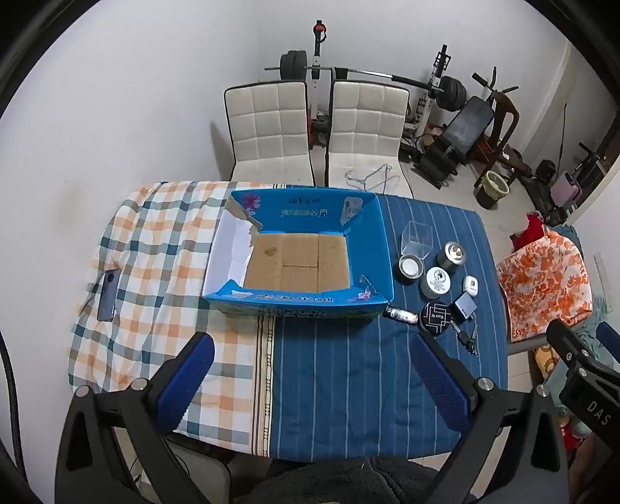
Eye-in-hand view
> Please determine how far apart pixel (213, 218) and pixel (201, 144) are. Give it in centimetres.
I get 69.9 cm.
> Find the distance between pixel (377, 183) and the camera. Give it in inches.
About 41.6 in from the camera.
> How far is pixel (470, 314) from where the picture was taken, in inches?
Pixel (470, 314) sits about 17.9 in away.
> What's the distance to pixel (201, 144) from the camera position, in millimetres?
Pixel (201, 144) sits about 1002 mm away.
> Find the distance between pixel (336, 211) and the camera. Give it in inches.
I'd estimate 20.7 in.
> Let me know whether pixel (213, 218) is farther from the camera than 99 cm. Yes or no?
no
